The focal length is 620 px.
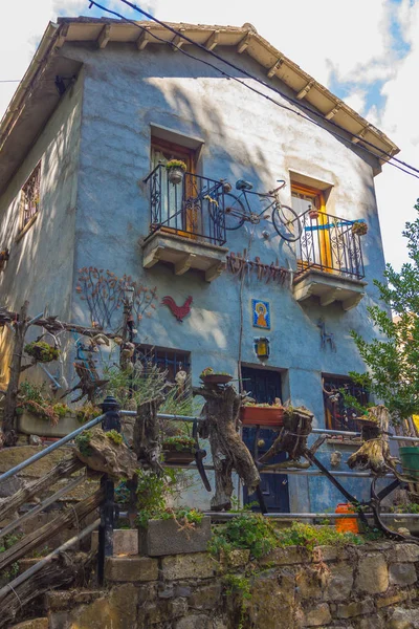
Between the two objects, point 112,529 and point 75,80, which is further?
point 75,80

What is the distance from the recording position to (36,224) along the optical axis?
10484mm

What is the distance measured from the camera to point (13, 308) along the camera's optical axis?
1081cm

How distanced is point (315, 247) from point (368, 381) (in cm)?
312

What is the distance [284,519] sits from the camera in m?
5.78

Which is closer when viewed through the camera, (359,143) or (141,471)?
(141,471)

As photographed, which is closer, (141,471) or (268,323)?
(141,471)

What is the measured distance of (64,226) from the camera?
29.5ft

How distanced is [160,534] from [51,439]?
2.21 meters

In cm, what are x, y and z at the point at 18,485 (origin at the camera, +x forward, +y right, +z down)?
(521, -162, 145)

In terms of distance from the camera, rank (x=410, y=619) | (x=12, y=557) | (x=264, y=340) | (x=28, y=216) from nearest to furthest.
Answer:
(x=12, y=557), (x=410, y=619), (x=264, y=340), (x=28, y=216)

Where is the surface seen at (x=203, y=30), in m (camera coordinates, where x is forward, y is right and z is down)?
(10.49, -0.10, -4.82)

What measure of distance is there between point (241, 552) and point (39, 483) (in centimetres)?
158

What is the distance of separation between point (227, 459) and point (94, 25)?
24.1 feet

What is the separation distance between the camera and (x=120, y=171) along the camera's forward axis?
30.3ft

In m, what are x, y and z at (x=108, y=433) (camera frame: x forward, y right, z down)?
(4.33, -0.71, 0.84)

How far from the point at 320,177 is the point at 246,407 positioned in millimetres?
7413

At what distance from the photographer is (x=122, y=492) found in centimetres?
463

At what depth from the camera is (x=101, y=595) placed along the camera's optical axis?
395cm

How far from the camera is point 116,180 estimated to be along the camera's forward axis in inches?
360

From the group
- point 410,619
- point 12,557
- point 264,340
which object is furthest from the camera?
point 264,340

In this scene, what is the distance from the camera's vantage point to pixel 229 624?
4.33 m

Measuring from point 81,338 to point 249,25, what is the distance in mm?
6908
